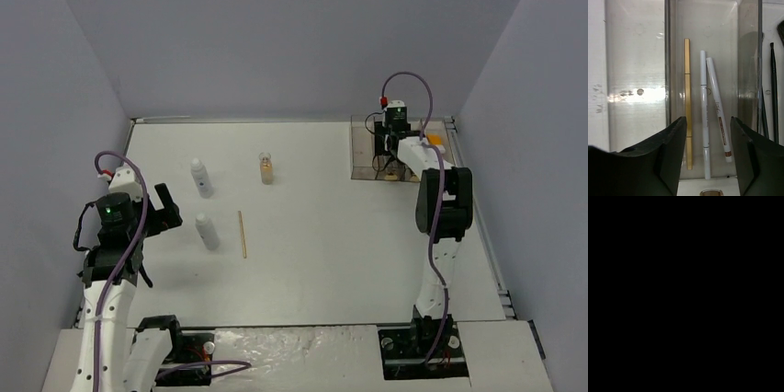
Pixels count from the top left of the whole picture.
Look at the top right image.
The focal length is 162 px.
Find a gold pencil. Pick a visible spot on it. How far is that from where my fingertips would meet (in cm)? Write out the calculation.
Where the fingertips would meet: pixel (707, 120), depth ≈ 14.9 cm
Gold pencil: pixel (687, 102), depth ≈ 19.4 cm
Forward = object depth - fingertip depth = 19.4 - 14.9 = 4.5 cm
Right of the fingertips ≈ -2.4 cm
Down from the fingertips ≈ -1.4 cm
Total distance = √(forward² + right² + down²) = √(4.5² + (-2.4)² + (-1.4)²) = 5.3 cm
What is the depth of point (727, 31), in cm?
19.7
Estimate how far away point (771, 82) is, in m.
0.208
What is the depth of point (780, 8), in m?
0.205
